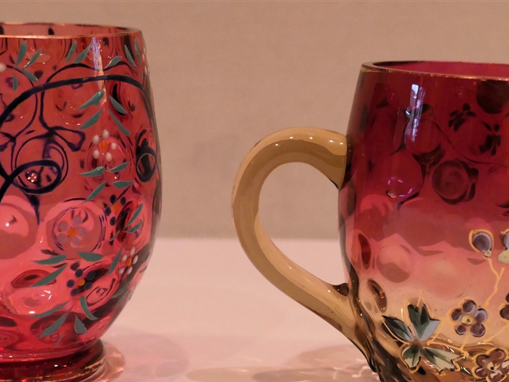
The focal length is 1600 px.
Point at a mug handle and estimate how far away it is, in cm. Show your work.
Position in the image: (262, 245)
Edges: (275, 132), (369, 361)
Apparent size = √((369 - 275)² + (361 - 132)²) = 248 px
Physical size ≈ 6.4 cm
Depth = focal length · physical size / apparent size = 1600 · 6.4 / 248 = 41.3 cm
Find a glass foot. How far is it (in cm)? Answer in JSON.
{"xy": [11, 372], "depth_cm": 41.6}
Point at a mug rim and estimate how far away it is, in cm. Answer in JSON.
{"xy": [9, 36], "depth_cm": 38.8}
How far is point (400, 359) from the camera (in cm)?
40.6
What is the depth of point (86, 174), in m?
0.39
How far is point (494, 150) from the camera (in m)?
0.38
